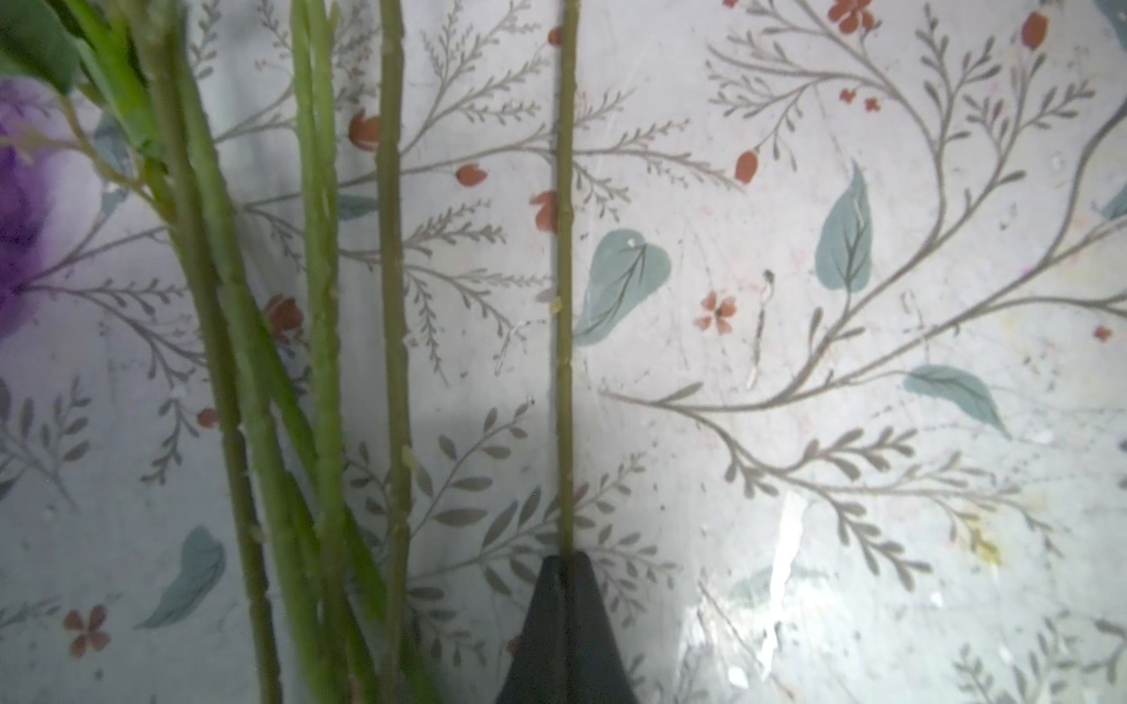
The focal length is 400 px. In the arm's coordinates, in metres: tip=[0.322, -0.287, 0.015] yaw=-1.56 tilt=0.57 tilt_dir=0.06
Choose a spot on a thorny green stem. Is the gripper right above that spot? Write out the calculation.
Thorny green stem: pixel (311, 52)
Spot straight below the gripper: (561, 573)
Error right in the image: about -0.070 m
Error up in the image: about 0.131 m
Image right, in the arm's axes = (cos(yaw), sin(yaw)) = (cos(-1.56), sin(-1.56)) = (0.011, -1.000)
Image up, in the arm's axes = (-sin(yaw), cos(yaw)) = (1.000, 0.011)
Move = error right * image right + error up * image up = -0.070 * (0.011, -1.000) + 0.131 * (1.000, 0.011) = (0.130, 0.071) m
Target = tip + move = (0.322, -0.287) + (0.130, 0.071) = (0.452, -0.216) m
Distance to move = sqrt(0.130^2 + 0.071^2) = 0.148 m
Lined up (within 0.02 m)? 0.148 >= 0.02, so no
